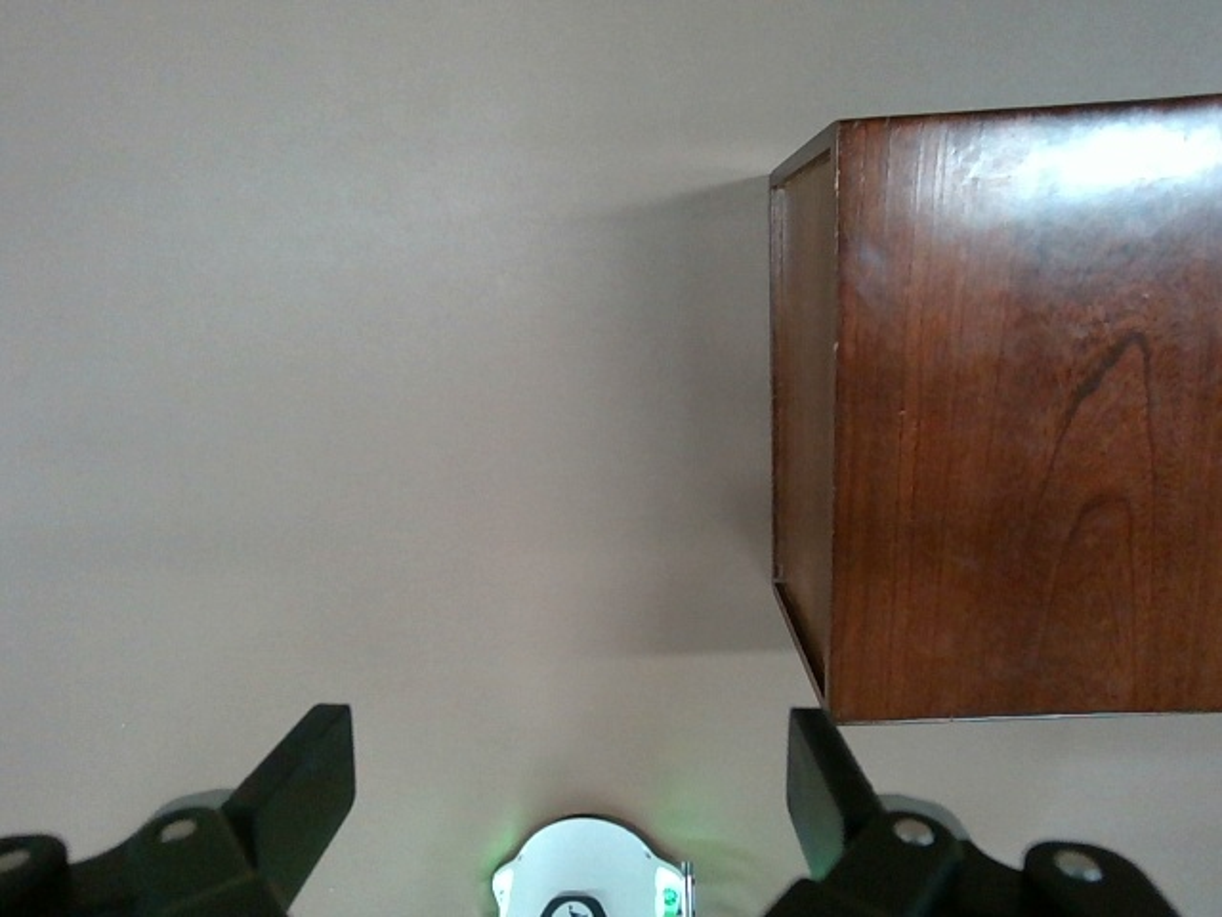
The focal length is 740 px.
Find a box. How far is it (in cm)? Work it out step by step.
Position in the image: (1011, 400)
Endpoints: (995, 113), (999, 715)
Span in the image = sqrt((999 - 995)^2 + (715 - 113)^2) = 602 px
Real span ≈ 33.8 cm
Depth = focal length * real span / span in the image = 740 * 33.8 / 602 = 41.5 cm
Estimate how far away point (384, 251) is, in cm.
59.9
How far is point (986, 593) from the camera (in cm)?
42.6
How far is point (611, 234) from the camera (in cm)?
58.9
